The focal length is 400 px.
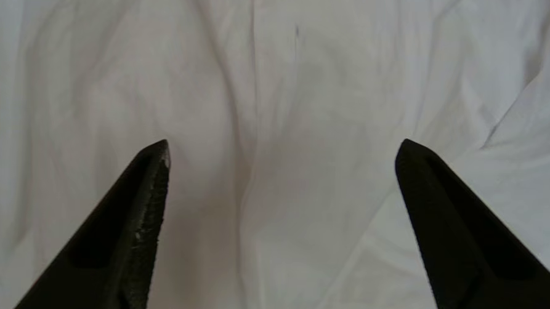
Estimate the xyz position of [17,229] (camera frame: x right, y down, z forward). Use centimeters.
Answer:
(-16.4, 4.7, 24.1)

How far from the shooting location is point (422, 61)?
311 mm

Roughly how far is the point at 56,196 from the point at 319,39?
0.203 meters

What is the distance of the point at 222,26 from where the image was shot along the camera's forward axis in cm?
26.2

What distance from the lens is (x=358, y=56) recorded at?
297mm

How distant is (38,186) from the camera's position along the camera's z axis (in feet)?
0.791

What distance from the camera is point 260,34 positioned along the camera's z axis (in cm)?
26.9

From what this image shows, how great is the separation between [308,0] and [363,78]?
6.9cm

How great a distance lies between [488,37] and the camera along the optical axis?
335 mm

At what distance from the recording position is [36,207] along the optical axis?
9.54 inches

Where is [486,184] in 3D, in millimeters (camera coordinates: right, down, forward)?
(189, 27, 373)

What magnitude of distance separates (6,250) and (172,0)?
189 mm

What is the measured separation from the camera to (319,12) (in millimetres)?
281

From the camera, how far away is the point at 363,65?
30.0 centimetres

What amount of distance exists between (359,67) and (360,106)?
0.093 feet

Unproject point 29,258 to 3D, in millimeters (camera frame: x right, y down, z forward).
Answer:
(-157, 67, 242)

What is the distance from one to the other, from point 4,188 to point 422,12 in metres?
0.310

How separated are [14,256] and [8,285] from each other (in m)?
0.018
